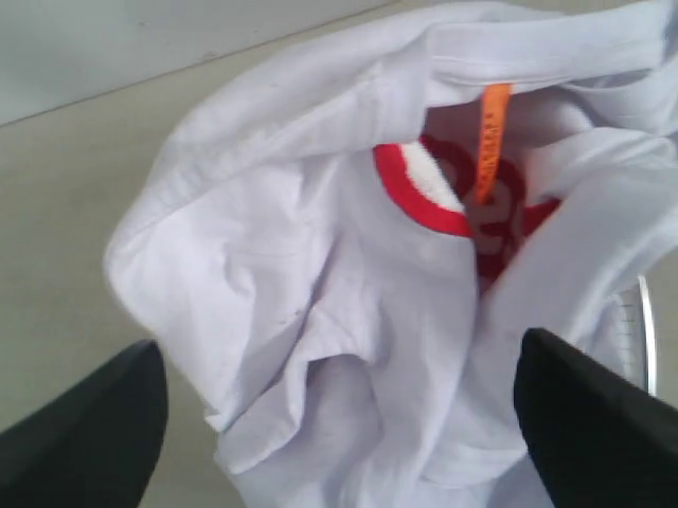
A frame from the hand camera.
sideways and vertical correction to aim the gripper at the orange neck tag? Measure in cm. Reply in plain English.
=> Roughly 6.9 centimeters to the right and 3.1 centimeters up.
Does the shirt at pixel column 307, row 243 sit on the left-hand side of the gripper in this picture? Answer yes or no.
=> yes
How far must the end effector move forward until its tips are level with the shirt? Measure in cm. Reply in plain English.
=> Something like 12.8 centimeters.
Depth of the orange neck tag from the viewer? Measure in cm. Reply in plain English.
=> The depth is 23.8 centimeters.
